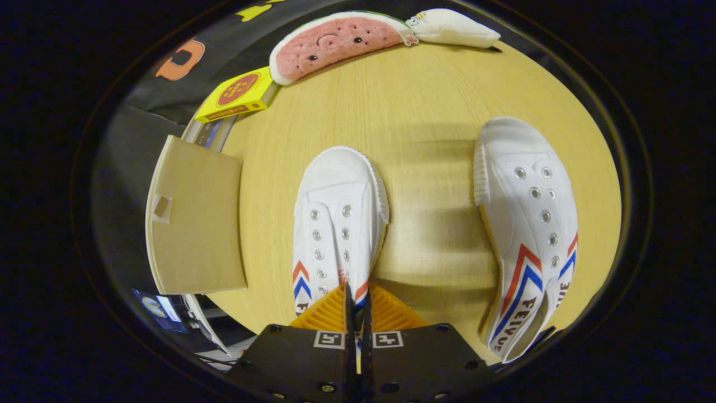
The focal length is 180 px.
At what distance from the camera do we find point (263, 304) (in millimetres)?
216

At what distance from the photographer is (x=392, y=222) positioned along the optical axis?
0.563 ft

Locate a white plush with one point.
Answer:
(453, 28)

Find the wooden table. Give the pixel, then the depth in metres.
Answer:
[425,101], 0.179 metres

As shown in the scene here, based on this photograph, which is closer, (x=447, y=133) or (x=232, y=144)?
(x=447, y=133)

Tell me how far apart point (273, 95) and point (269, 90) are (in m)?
0.021

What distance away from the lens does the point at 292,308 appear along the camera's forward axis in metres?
0.196

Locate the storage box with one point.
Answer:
[196,224]

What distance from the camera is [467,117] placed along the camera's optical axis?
15.9 centimetres

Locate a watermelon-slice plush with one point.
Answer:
(335, 42)

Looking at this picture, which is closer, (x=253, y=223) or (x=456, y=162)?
(x=456, y=162)

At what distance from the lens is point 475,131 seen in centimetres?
15.4

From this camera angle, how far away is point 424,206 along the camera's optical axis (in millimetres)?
163

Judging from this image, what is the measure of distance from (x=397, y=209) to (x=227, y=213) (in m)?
0.261

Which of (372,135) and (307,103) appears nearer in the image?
(372,135)

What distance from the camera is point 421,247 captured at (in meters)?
0.158

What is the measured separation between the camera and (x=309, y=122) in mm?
231

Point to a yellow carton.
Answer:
[238,95]

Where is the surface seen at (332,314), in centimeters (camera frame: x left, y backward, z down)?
(1.9, -9.1, 7.8)

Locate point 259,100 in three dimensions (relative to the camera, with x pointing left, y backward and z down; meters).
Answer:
(0.202, -0.248, -0.235)

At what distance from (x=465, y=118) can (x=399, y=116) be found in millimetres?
79

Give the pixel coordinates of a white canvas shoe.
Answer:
[335, 224]

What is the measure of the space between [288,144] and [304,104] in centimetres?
9.1
